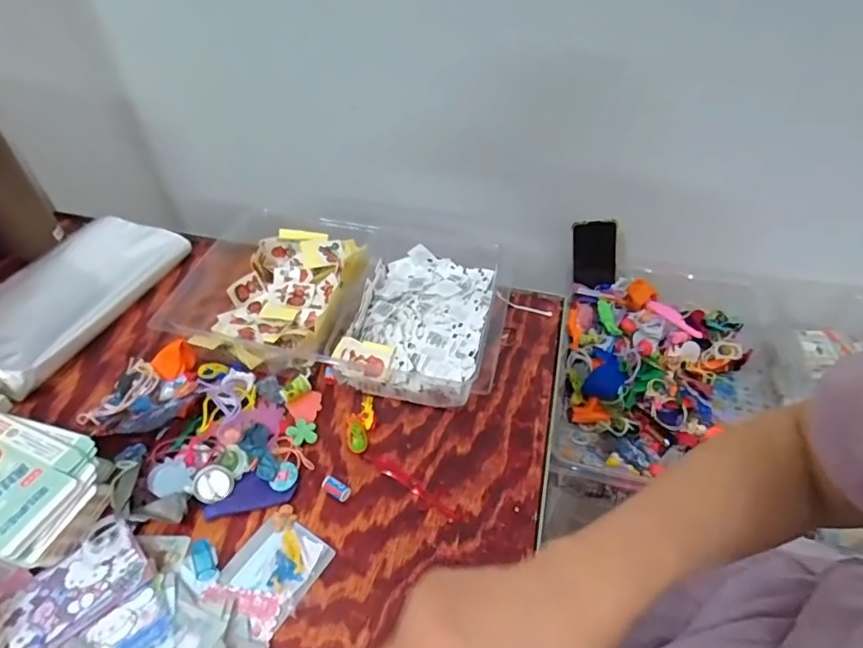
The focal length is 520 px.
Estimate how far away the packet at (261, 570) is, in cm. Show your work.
Edge pixels: (330, 546), (250, 643)
Actual size: about 9.3 cm
Size in pixels = sqrt((330 - 250)^2 + (643 - 546)^2) = 126 px
Distance = focal length * actual size / size in pixels = 520 * 9.3 / 126 = 38.4 cm
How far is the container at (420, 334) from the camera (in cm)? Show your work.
Edge pixels: (422, 243), (384, 397)
Actual size: about 16.4 cm
Size in pixels = sqrt((422 - 384)^2 + (397 - 243)^2) = 159 px
Distance = focal length * actual size / size in pixels = 520 * 16.4 / 159 = 53.6 cm
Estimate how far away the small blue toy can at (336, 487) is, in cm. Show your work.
Edge pixels: (323, 479), (349, 497)
Actual size: about 2.6 cm
Size in pixels = sqrt((349 - 323)^2 + (497 - 479)^2) = 32 px
Distance = focal length * actual size / size in pixels = 520 * 2.6 / 32 = 42.2 cm
